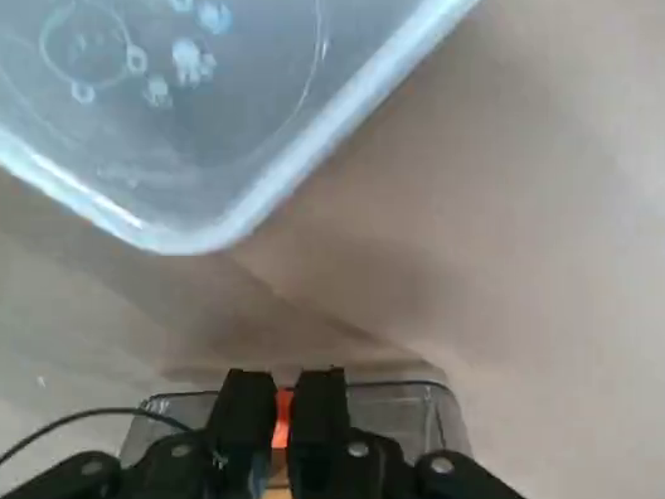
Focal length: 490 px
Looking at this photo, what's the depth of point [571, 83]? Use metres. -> It's about 0.133 metres away.
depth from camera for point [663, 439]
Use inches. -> Depth: 8.9 inches.
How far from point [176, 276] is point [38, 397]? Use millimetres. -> Somewhere around 100 millimetres.
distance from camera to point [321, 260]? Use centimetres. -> Close to 16.7 centimetres.
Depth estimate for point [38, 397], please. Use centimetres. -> About 20.9 centimetres.
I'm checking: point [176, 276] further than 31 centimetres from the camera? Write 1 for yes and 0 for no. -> 0
